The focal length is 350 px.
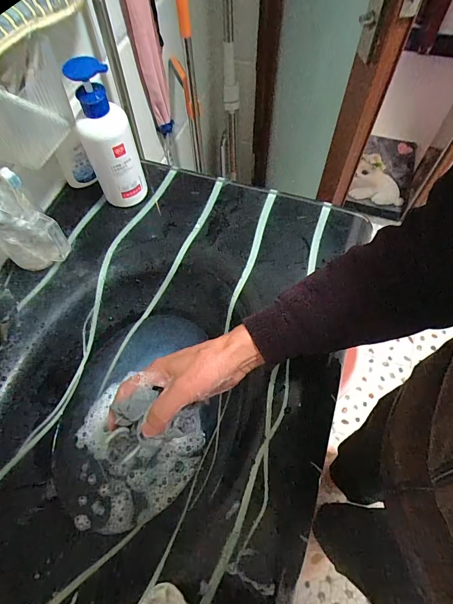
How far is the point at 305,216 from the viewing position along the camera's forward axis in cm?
57.4

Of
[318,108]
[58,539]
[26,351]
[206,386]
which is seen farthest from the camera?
[318,108]

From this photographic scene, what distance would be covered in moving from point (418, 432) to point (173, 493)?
0.30m

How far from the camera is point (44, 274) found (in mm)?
523

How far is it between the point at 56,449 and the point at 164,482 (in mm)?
155

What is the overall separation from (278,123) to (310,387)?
1.05 meters

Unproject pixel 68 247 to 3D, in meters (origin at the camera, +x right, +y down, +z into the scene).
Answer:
(-0.228, -0.079, 0.514)

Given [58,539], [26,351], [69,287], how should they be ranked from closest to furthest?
[58,539], [26,351], [69,287]

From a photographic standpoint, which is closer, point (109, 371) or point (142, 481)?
point (142, 481)

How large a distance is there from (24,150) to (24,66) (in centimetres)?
8.8

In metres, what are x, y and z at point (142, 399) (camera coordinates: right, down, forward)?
(-0.085, 0.098, 0.359)

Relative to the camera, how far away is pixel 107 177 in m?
0.53

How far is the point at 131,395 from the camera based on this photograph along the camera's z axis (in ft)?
1.19

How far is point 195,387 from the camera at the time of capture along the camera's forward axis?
13.48 inches

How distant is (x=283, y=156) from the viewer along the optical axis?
4.560ft

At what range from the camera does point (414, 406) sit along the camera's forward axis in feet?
1.34

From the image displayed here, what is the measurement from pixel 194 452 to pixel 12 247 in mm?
372

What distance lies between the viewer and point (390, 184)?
5.026 ft

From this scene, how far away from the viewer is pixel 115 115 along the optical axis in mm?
476

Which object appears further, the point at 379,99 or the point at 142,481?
the point at 379,99

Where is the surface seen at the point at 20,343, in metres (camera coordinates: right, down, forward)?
(-0.278, 0.055, 0.478)

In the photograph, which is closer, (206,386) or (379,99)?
(206,386)

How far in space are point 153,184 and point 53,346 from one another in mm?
311
